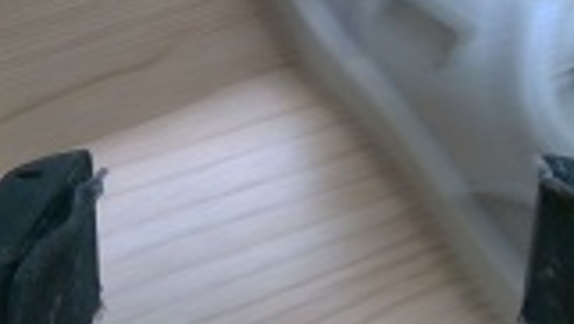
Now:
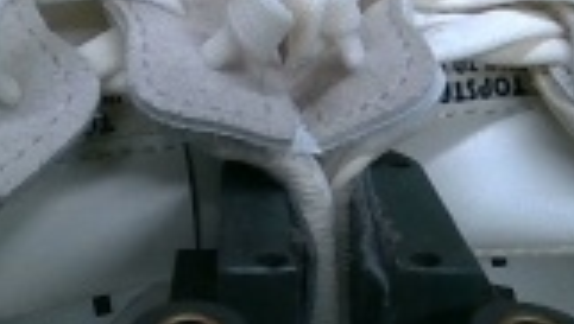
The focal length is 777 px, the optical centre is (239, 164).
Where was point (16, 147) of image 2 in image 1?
moved
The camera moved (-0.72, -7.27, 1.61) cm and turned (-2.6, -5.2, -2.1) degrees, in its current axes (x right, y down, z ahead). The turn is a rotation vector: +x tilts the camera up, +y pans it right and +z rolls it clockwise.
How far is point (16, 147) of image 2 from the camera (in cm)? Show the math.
Match in image 1: it moved, so can't triangulate
Estimated depth ≈ 7.9 cm
